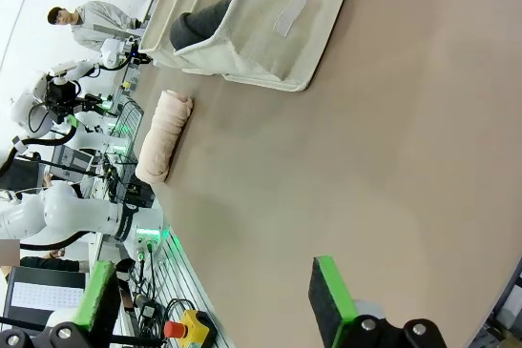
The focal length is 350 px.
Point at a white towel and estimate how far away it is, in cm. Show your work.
Location: (173, 111)
Opposite edges: (146, 182), (179, 94)
Size in pixels = sqrt((179 - 146)^2 + (182 - 94)^2) = 94 px
Real size: about 21.4 cm
Distance from the camera = focal length * real size / size in pixels = 350 * 21.4 / 94 = 79.7 cm
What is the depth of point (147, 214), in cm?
122.4
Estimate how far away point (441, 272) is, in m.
0.214
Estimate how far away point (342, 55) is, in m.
0.373
